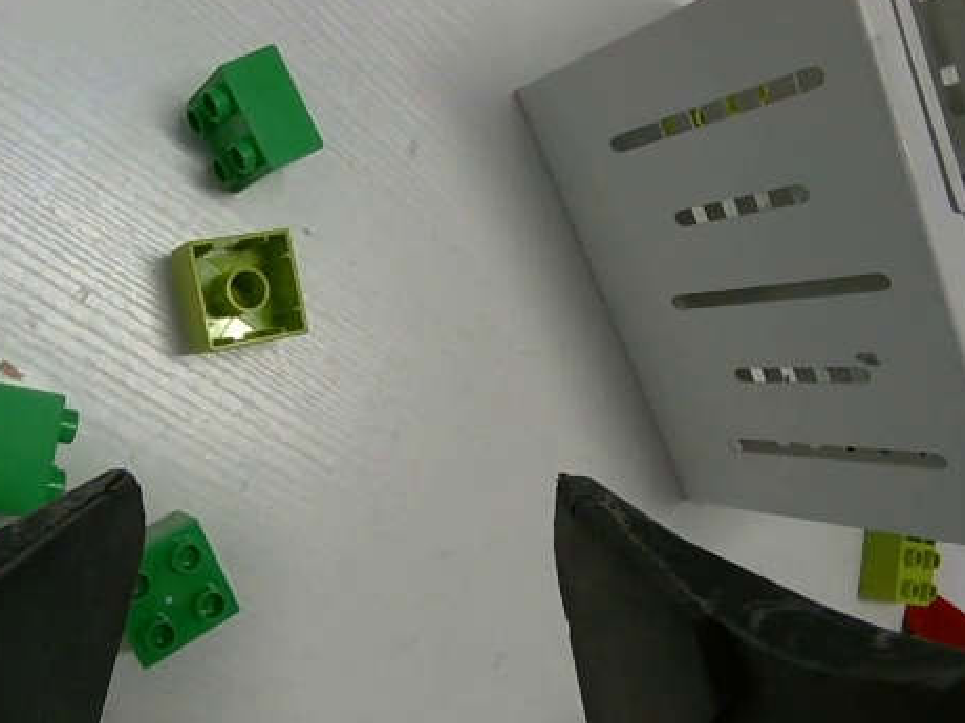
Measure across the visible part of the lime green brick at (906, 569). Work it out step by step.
True size ≈ 3.4 cm
Edge pixels: (863, 565), (934, 573)
Size in the image = √((934 - 863)² + (573 - 565)²) = 71 px
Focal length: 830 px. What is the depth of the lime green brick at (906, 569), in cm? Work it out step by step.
Depth = focal length × true size / size in the image = 830 × 3.4 / 71 = 39.7 cm
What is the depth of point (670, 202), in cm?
28.1
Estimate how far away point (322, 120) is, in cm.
27.4
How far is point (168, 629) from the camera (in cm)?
23.2
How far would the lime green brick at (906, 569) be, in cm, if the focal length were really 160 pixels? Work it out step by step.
Depth = focal length × true size / size in the image = 160 × 3.4 / 71 = 7.7 cm
